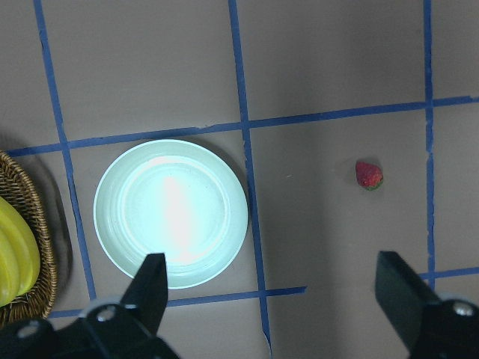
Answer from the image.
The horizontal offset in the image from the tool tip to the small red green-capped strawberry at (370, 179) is 0.137 metres to the right.
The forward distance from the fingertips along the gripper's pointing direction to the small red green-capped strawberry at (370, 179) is 0.282 metres.
